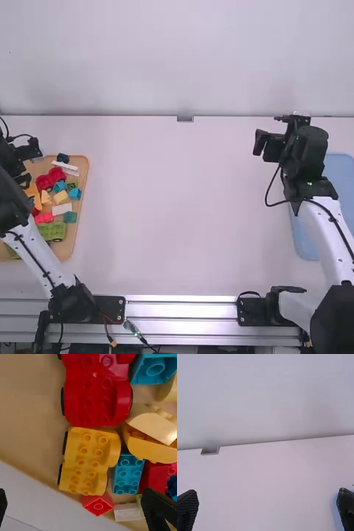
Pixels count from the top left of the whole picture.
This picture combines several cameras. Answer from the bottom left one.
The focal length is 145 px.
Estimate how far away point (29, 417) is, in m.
0.166
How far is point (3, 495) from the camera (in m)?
0.093
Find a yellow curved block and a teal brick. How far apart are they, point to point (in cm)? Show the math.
Yellow curved block: pixel (155, 448), depth ≈ 14.3 cm
Teal brick: pixel (128, 475), depth ≈ 17.4 cm
Gap in the image plane ≈ 3.7 cm
Depth gap = 17.4 − 14.3 = 3.1 cm
Total distance = √(gap in the image plane² + depth gap²) = √(3.7² + 3.1²) = 4.8 cm
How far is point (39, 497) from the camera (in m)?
0.245
